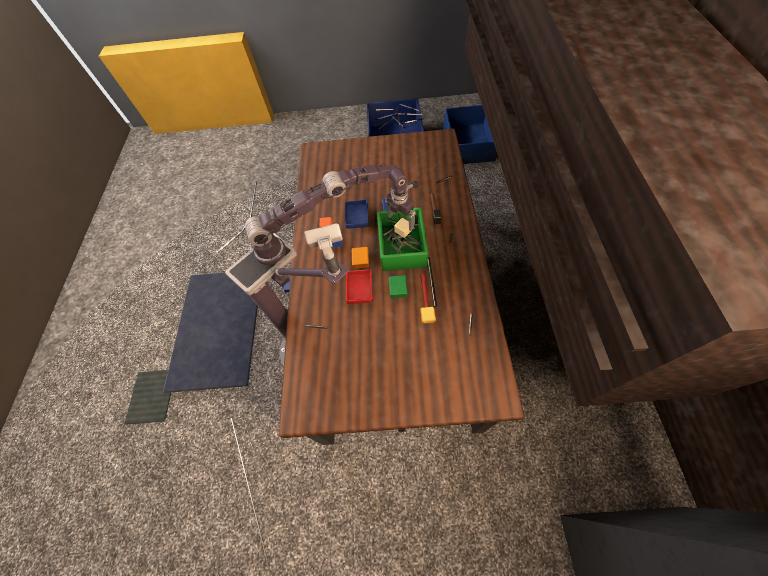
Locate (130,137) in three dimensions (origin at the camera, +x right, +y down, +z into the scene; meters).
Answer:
(-2.452, -1.455, 3.474)

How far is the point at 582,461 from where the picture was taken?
190.3cm

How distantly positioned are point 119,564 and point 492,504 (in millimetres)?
1910

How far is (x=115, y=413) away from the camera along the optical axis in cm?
218.4

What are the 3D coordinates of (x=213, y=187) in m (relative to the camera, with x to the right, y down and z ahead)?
(-1.458, -0.859, 3.071)

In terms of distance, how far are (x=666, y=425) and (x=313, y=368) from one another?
6.262 feet

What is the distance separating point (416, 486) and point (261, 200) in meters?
2.380

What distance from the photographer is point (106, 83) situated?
3.170m

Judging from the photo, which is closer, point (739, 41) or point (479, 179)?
point (739, 41)

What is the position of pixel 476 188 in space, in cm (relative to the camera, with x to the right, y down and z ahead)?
(74.1, -79.7, 287.8)

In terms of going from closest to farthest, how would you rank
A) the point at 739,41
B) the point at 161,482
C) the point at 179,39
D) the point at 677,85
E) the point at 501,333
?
1. the point at 677,85
2. the point at 739,41
3. the point at 501,333
4. the point at 161,482
5. the point at 179,39

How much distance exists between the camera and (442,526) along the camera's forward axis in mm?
1803

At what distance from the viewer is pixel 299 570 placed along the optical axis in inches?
69.03

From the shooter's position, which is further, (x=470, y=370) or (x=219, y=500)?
(x=219, y=500)

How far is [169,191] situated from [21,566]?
2572mm

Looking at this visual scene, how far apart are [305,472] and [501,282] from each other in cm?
168.7

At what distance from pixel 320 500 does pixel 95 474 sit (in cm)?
129.9

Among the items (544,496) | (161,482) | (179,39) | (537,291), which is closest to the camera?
(544,496)

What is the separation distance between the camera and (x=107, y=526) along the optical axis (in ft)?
6.220

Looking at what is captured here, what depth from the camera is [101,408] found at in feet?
7.231

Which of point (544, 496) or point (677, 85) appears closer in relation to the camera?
point (677, 85)

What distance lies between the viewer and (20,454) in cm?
210.2

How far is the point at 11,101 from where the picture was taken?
2.405 meters
